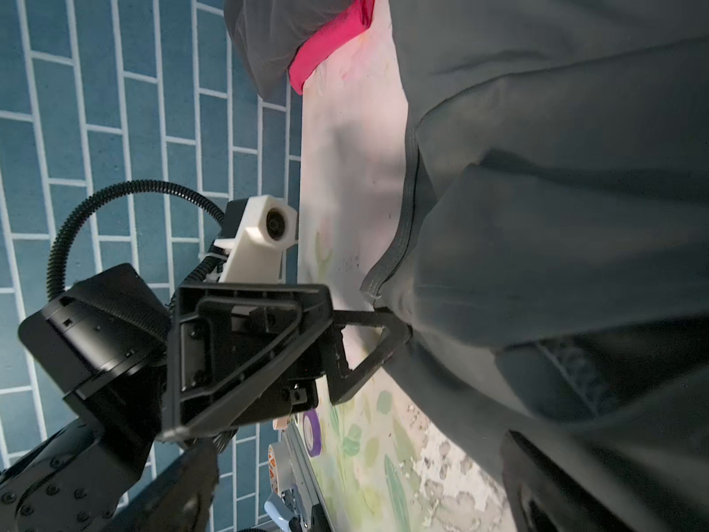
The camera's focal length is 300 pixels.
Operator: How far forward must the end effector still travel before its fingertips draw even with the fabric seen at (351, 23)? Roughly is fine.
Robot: 23 centimeters
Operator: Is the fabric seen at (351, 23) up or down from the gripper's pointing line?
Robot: up
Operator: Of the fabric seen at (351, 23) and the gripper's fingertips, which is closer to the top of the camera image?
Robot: the fabric seen at (351, 23)
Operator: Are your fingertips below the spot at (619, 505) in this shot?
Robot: no
